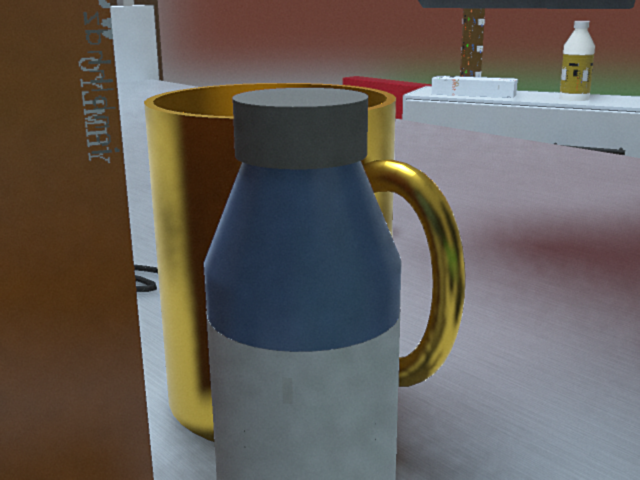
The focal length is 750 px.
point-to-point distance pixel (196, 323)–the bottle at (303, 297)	4 in
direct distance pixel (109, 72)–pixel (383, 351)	3 in
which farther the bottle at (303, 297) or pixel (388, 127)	pixel (388, 127)
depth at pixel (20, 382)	7 in
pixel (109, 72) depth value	6 in
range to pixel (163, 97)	11 in
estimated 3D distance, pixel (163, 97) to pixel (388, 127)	3 in
